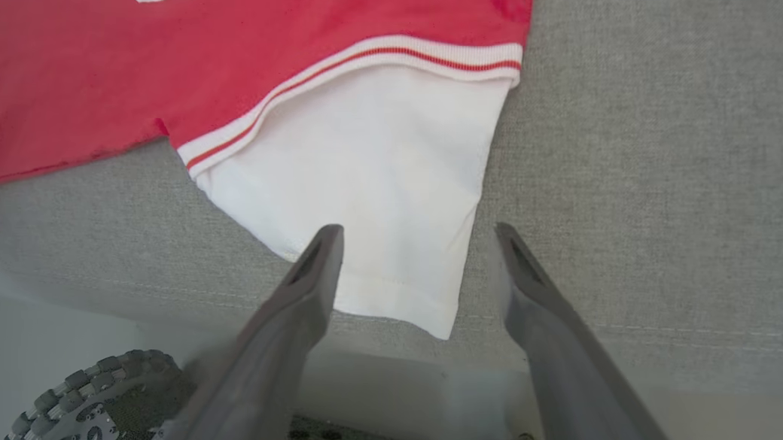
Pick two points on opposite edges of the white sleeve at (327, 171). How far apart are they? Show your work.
True size ≈ 10.9 cm
Endpoints: (241, 150), (475, 208)
Size in the image = √((475 − 241)² + (208 − 150)²) = 241 px
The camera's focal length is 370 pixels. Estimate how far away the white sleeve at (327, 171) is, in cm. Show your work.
Depth = focal length × true size ÷ size in the image = 370 × 10.9 ÷ 241 = 16.7 cm
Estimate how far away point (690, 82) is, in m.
0.132
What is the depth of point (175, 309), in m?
0.212
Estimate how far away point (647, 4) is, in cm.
13.6
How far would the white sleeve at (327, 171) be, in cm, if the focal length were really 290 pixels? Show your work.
Depth = focal length × true size ÷ size in the image = 290 × 10.9 ÷ 241 = 13.1 cm
